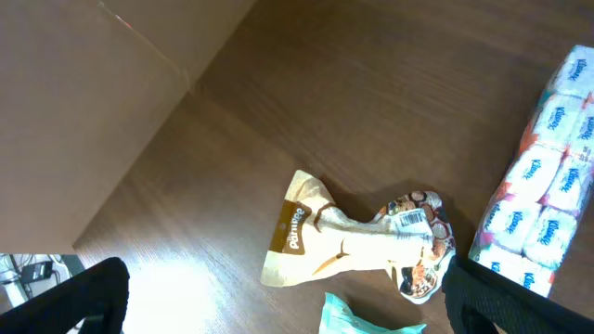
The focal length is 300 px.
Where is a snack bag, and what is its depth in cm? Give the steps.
Pixel: (325, 245)
Edge pixels: (276, 226), (452, 255)
Size in pixels = √((452 − 276)² + (255 − 226)²) = 178 px
True size ≈ 20.8 cm
Distance = focal length × true size ÷ size in pixels = 300 × 20.8 ÷ 178 = 35.1 cm
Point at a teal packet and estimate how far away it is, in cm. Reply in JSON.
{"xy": [335, 314], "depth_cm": 34.2}
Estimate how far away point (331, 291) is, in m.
0.380
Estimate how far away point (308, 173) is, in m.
0.438
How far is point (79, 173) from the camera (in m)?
0.504
